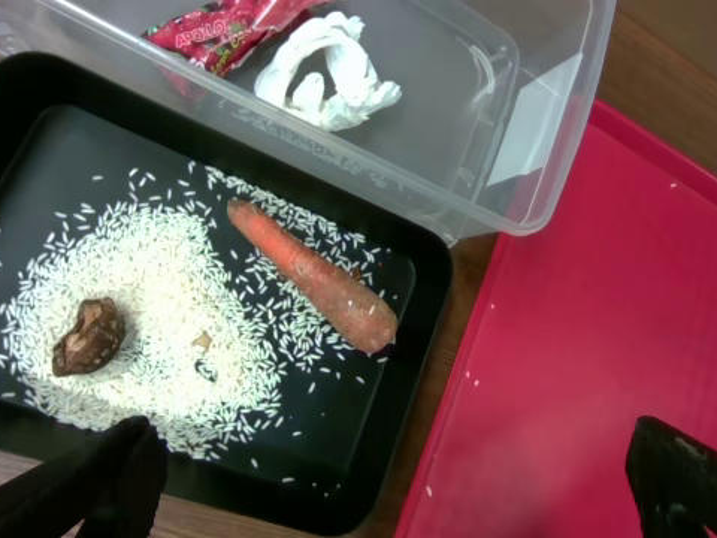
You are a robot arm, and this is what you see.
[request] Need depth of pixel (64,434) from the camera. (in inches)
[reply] In this image, the depth of pixel (64,434) is roughly 10.7 inches.
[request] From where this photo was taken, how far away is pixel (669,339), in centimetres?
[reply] Pixel (669,339) has a depth from the camera of 38.8 centimetres.
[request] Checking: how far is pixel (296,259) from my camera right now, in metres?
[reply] The camera is separated from pixel (296,259) by 0.297 metres.
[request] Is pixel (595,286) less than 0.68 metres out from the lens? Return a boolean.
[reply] True
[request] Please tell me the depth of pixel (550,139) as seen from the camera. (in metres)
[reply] Looking through the camera, pixel (550,139) is about 0.275 metres away.
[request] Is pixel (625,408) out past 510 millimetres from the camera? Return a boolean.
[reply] False
